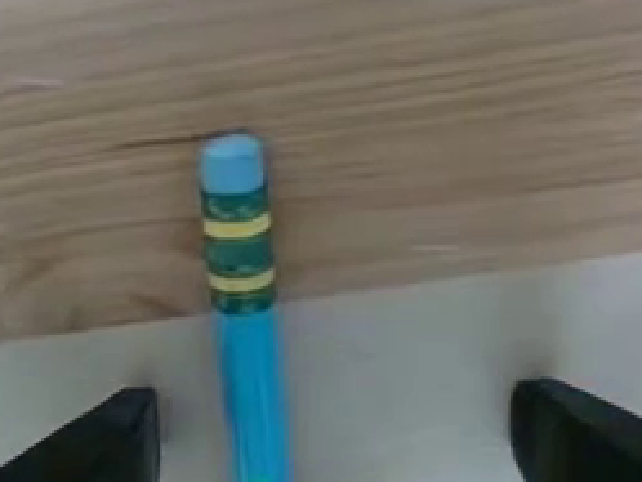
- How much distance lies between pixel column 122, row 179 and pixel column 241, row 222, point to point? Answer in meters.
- 0.014 meters
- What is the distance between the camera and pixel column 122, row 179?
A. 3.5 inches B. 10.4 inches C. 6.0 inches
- A
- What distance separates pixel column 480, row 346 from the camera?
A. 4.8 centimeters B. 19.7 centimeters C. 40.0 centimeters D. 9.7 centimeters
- D
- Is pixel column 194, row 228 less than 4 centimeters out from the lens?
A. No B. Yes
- A
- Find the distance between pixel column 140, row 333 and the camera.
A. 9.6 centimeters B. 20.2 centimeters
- A
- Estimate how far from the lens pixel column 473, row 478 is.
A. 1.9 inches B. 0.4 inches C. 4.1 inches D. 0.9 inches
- C
